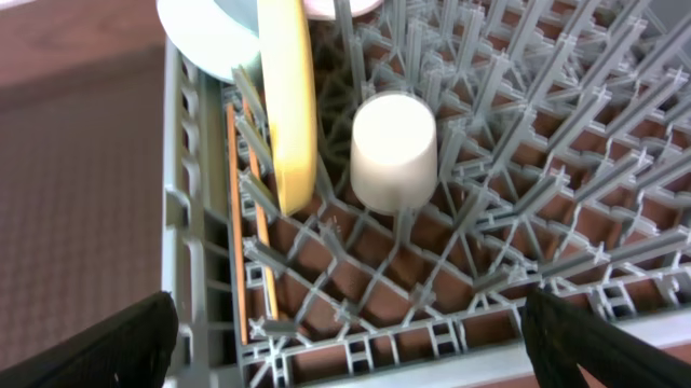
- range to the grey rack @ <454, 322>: 28.2 cm
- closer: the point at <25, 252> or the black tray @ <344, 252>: no black tray in this image
